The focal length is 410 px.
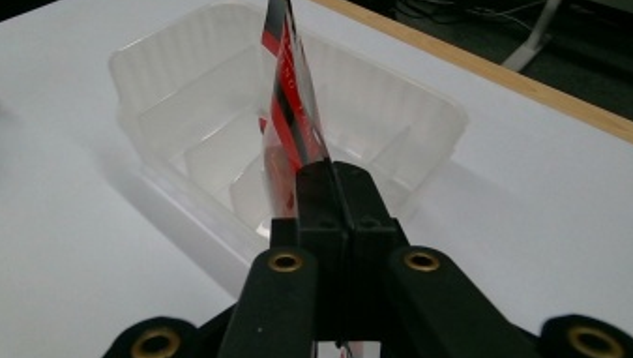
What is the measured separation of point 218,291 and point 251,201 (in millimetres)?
66

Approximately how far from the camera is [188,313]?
266mm

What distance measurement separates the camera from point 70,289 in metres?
0.271

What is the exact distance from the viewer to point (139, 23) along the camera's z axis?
1.554 ft

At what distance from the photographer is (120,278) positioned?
0.278m

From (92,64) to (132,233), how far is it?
0.227 meters

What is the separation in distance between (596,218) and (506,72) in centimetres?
21.5

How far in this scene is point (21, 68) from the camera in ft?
1.342

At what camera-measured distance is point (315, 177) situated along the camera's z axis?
0.106 m

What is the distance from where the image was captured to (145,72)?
313 millimetres

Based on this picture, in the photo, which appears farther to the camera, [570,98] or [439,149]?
[570,98]

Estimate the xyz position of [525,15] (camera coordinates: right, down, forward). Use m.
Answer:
(0.915, -0.717, 1.809)

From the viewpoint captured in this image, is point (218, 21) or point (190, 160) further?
point (218, 21)

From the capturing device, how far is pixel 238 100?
37.3cm

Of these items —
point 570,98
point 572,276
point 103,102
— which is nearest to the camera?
point 572,276

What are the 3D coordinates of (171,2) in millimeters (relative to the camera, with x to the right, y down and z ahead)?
(-187, -227, 506)

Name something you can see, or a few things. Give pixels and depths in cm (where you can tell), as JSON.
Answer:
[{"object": "tray", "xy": [182, 55], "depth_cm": 33.4}, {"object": "packet", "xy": [287, 83]}]

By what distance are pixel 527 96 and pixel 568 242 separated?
198mm
